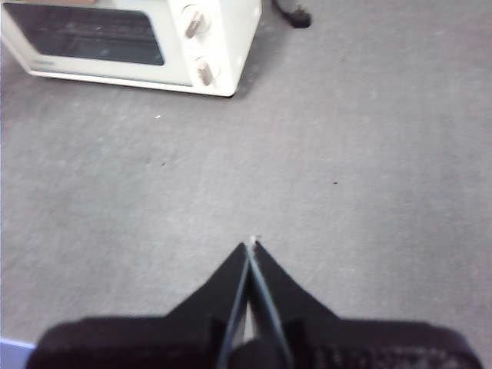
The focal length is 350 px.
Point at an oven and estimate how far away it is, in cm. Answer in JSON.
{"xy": [223, 54], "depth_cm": 46.3}
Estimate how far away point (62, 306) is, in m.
0.409
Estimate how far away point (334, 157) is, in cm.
49.1
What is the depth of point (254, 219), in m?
0.450
